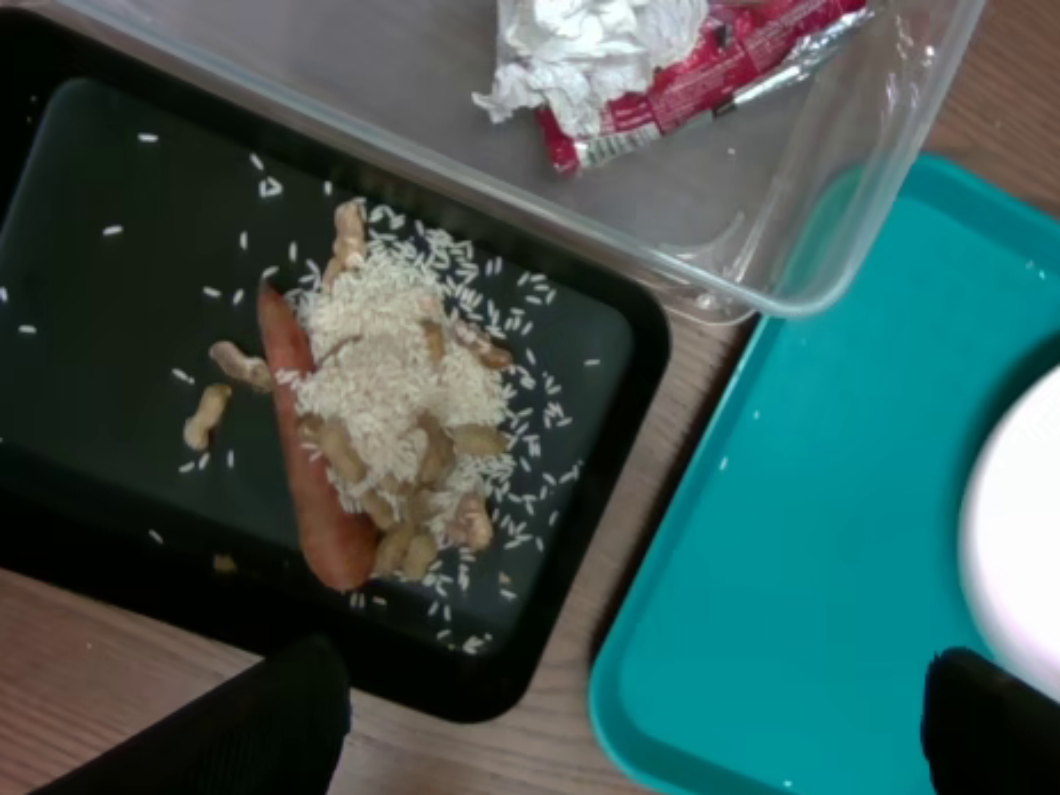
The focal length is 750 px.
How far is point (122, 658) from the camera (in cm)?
31.2
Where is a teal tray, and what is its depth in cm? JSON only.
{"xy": [790, 617], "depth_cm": 34.4}
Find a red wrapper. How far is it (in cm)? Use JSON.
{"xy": [752, 33], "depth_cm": 28.6}
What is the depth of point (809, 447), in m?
0.336
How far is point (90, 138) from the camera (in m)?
0.289
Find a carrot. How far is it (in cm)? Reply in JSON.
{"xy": [339, 534], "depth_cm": 29.2}
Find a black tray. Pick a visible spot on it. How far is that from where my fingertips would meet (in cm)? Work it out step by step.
Where the fingertips would meet: pixel (631, 678), depth ≈ 9.5 cm
Black tray: pixel (44, 470), depth ≈ 30.0 cm
Ahead = object depth - fingertip depth = 30.0 - 9.5 = 20.5 cm
Right of the fingertips ≈ -24.1 cm
Down from the fingertips ≈ -1.1 cm
Straight-line distance = sqrt(ahead^2 + right^2 + down^2) = sqrt(20.5^2 + (-24.1)^2 + (-1.1)^2) = 31.7 cm
